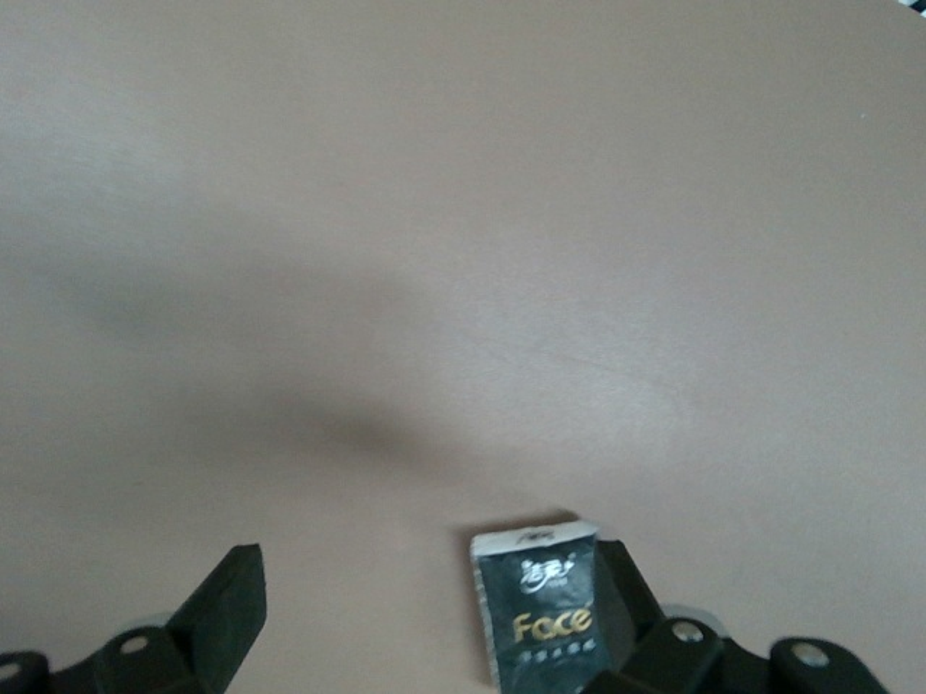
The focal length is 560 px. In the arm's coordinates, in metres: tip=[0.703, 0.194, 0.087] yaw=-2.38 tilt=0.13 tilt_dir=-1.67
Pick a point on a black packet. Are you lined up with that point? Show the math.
Black packet: at (536, 571)
Going straight down, the gripper lands at: (421, 478)
Error right in the picture ~ 0.046 m
Error up in the picture ~ -0.034 m
Picture right, in the arm's axes = (cos(yaw), sin(yaw)) = (cos(-2.38), sin(-2.38)) = (-0.724, -0.690)
Picture up, in the arm's axes = (-sin(yaw), cos(yaw)) = (0.690, -0.724)
Move = error right * picture right + error up * picture up = 0.046 * (-0.724, -0.690) + (-0.034) * (0.690, -0.724) = (-0.057, -0.007) m
Target = tip + move = (0.703, 0.194) + (-0.057, -0.007) = (0.646, 0.187) m
Length of the move = sqrt((-0.057)**2 + (-0.007)**2) = 0.057 m
Lined up (within 0.02 m)? 0.057 >= 0.02, so no
